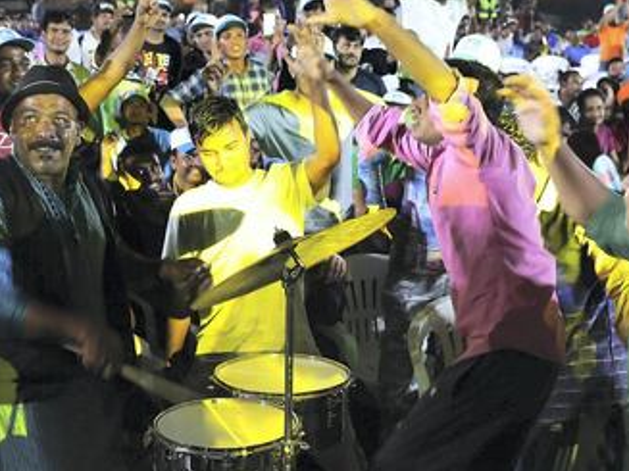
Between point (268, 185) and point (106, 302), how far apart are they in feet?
3.67

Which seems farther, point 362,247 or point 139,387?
point 362,247

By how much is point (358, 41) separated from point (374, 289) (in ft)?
11.6

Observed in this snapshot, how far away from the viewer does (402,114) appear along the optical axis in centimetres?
486

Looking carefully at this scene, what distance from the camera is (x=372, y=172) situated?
7.78 metres

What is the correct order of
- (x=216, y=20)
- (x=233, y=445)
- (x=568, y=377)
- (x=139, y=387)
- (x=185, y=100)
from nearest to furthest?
(x=233, y=445) < (x=568, y=377) < (x=139, y=387) < (x=185, y=100) < (x=216, y=20)

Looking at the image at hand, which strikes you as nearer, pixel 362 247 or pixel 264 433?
pixel 264 433

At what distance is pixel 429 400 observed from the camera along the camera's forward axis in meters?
4.34

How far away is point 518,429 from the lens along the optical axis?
4.33 m

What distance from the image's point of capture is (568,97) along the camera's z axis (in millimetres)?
11858

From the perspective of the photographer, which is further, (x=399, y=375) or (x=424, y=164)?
(x=399, y=375)

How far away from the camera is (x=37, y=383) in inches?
167

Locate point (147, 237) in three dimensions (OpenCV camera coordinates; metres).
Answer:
(-1.01, 0.01, 6.64)

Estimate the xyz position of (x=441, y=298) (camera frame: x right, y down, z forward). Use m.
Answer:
(0.68, 0.34, 5.85)

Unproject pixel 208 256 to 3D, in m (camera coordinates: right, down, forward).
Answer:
(-0.50, 0.10, 5.20)

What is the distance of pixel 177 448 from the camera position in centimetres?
379

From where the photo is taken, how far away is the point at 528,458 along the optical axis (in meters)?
4.55

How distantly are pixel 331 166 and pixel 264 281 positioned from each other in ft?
7.22

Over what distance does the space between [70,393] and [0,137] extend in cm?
282

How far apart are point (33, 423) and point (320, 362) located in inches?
47.8

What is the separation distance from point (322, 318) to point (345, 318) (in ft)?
1.94

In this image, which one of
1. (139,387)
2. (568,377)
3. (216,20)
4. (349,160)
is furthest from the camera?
(216,20)

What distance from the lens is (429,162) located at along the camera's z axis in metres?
4.66
